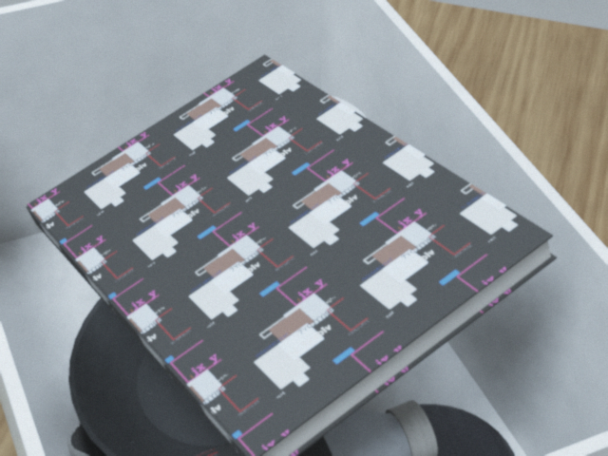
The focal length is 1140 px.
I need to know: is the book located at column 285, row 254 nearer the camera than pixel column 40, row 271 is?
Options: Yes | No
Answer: Yes
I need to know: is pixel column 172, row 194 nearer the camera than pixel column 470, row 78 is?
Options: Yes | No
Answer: Yes
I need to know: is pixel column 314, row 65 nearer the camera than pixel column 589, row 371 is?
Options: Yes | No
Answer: No
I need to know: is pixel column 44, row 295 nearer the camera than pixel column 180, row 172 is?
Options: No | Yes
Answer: No
